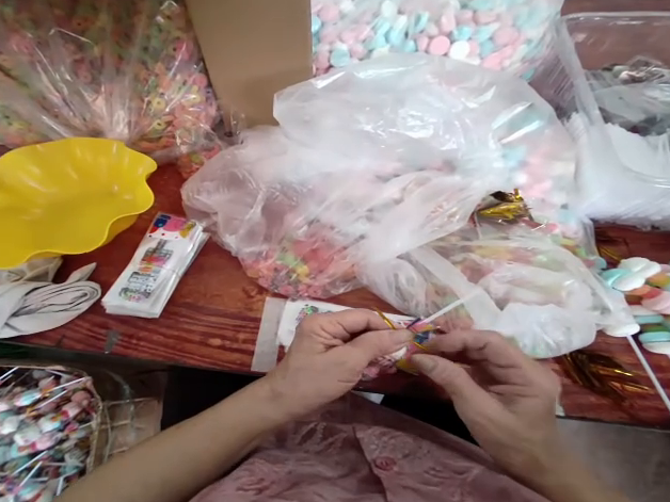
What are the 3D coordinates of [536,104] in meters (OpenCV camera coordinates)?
(0.227, -0.223, 0.423)

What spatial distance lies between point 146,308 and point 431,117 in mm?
383

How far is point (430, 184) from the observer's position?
397 mm

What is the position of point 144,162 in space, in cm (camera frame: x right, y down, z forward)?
(-25.0, -15.3, 39.8)

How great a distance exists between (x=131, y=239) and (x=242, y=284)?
0.18m

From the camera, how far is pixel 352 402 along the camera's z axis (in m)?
0.36

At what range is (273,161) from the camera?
1.057ft

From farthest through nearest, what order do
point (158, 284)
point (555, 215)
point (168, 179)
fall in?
point (168, 179) > point (555, 215) > point (158, 284)

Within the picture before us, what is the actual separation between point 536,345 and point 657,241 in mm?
271

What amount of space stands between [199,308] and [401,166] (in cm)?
34.5

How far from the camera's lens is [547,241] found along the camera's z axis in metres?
0.40

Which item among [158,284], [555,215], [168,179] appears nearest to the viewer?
[158,284]

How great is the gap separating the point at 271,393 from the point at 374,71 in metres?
0.39

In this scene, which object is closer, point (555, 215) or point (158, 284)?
point (158, 284)

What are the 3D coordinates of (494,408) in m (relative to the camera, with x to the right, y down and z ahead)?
(0.099, 0.134, 0.240)

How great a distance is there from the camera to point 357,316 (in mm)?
267

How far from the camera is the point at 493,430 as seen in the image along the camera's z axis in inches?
9.43

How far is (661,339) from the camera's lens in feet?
1.28

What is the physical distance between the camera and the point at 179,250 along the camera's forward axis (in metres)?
0.37

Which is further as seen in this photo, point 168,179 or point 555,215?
point 168,179

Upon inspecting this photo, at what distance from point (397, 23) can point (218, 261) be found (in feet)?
1.53

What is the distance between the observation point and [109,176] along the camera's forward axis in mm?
425
